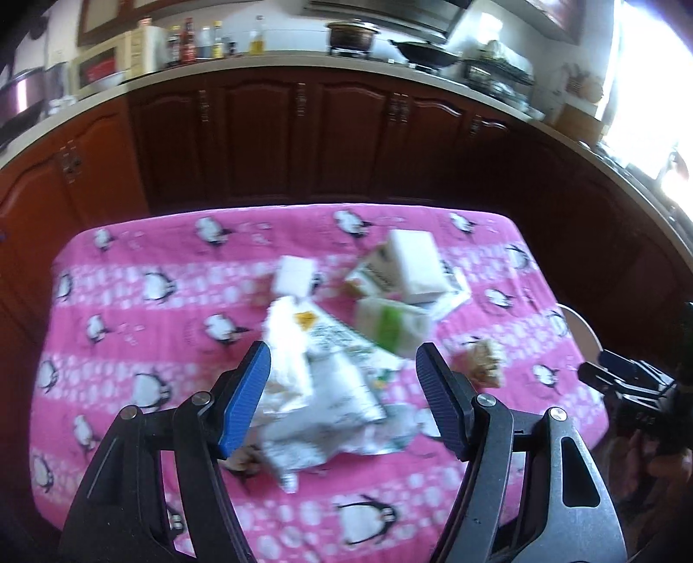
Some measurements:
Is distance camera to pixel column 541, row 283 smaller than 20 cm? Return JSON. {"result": false}
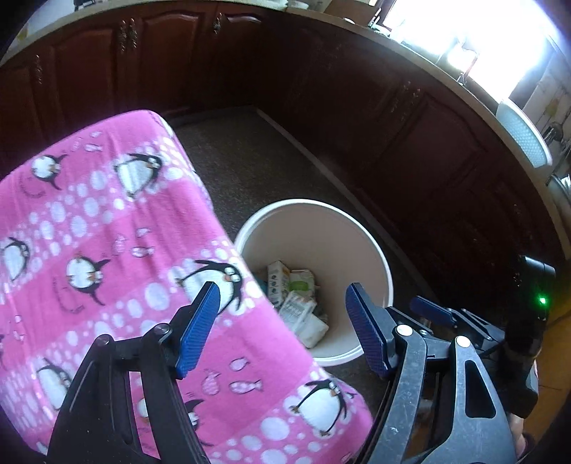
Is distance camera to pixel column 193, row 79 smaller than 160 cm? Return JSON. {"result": true}
